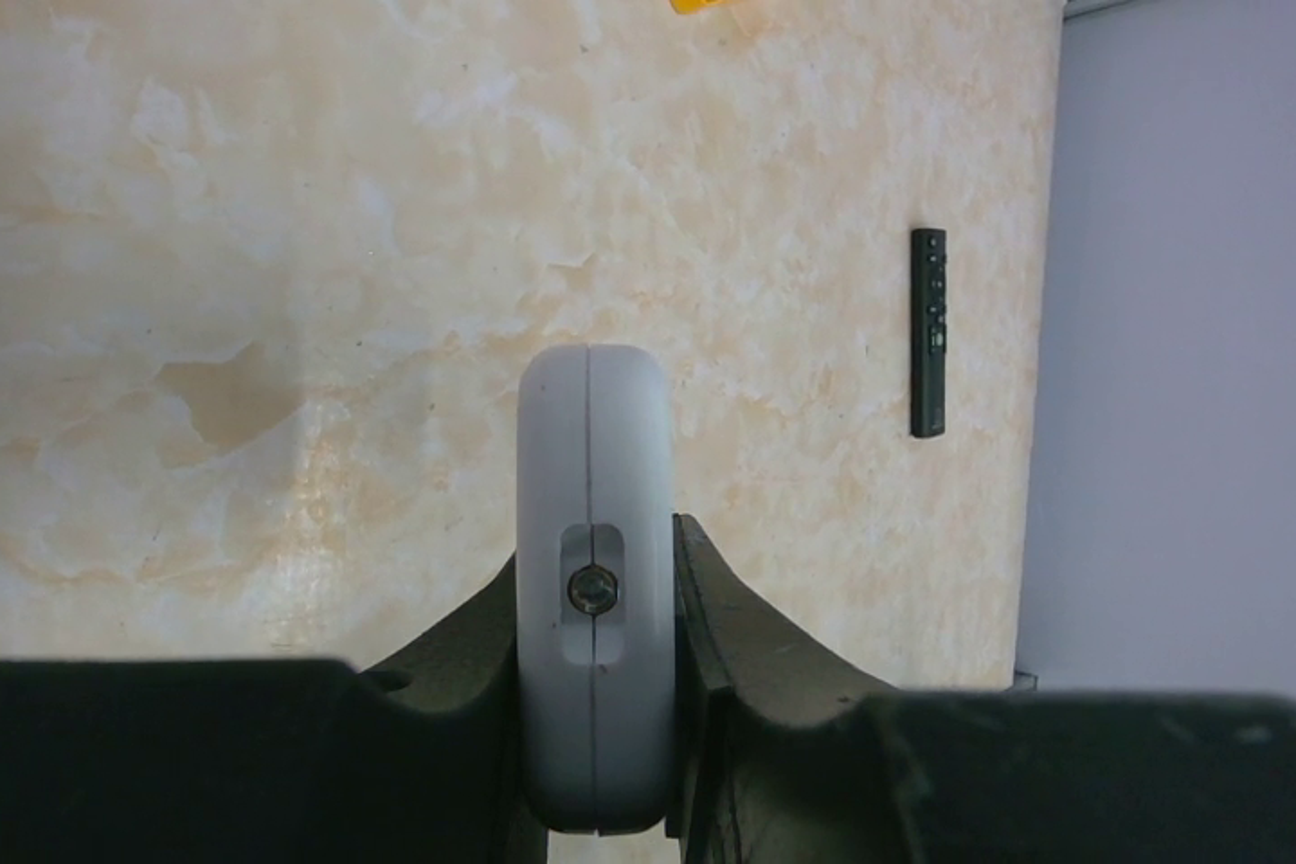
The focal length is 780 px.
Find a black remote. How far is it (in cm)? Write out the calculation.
Pixel: (927, 242)
Endpoints: (928, 229), (928, 436)
Apparent size = 436 - 229 = 207 px
True size ~ 15.0 cm
Depth = focal length * true size / apparent size = 780 * 15.0 / 207 = 56.5 cm
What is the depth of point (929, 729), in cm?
3.9
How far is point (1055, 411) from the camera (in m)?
0.825
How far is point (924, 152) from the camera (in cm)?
56.5
